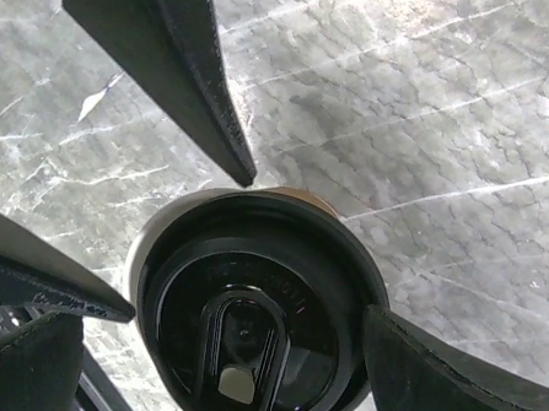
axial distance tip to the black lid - 7mm.
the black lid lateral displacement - 11mm right.
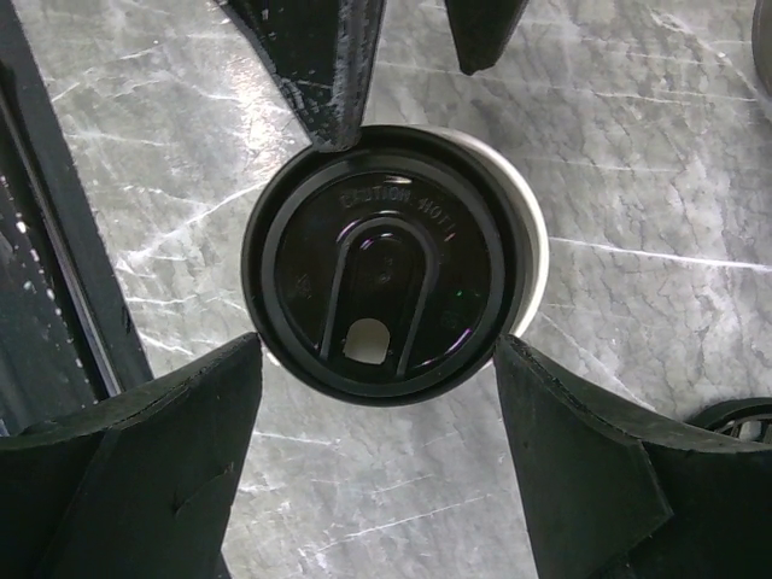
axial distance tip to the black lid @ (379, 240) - 15mm.
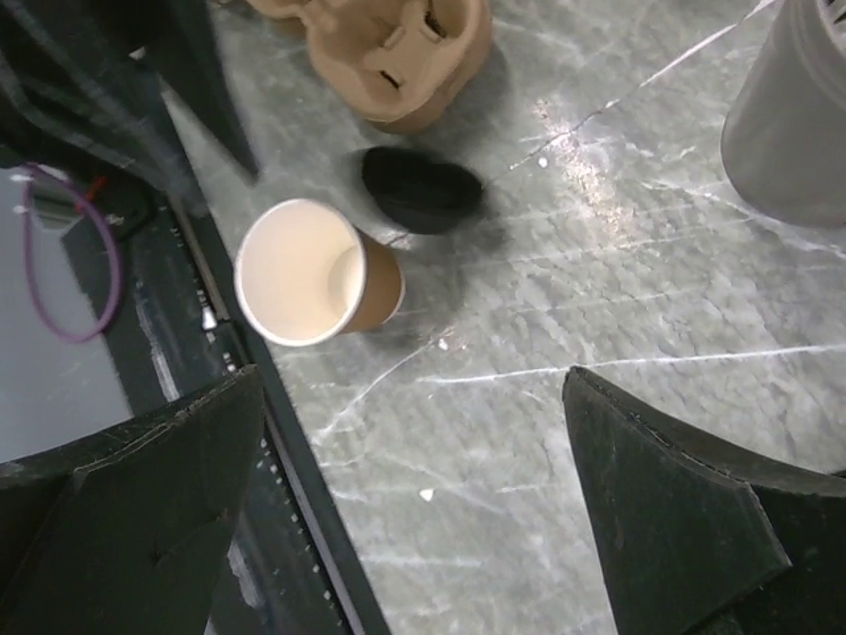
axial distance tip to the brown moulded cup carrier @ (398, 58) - 291mm.
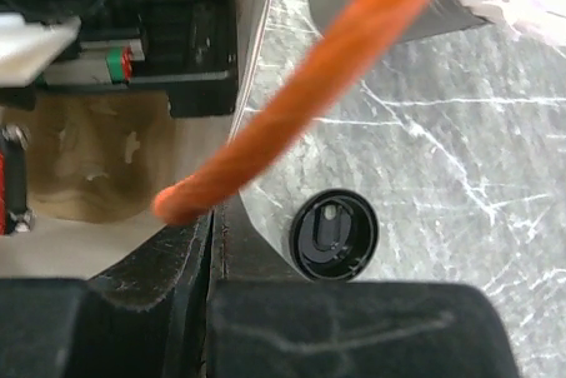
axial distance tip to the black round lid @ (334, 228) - 147mm.
